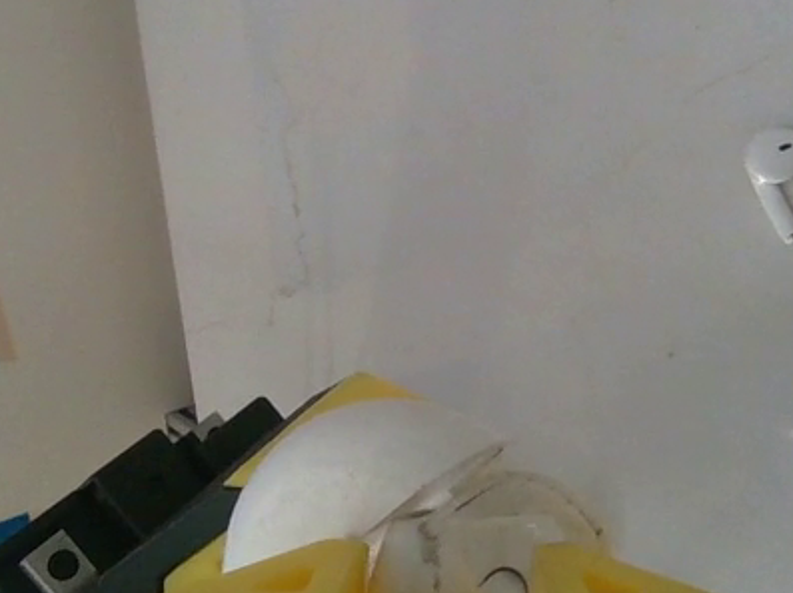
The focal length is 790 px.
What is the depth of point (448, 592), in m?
0.093
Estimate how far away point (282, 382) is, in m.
0.510
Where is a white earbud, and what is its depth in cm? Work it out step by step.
Position in the image: (780, 152)
Opposite edges: (776, 128), (776, 228)
Span in the image = 228 - 128 = 100 px
True span ≈ 2.9 cm
Distance = focal length * true span / span in the image = 790 * 2.9 / 100 = 22.9 cm
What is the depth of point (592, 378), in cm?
30.4
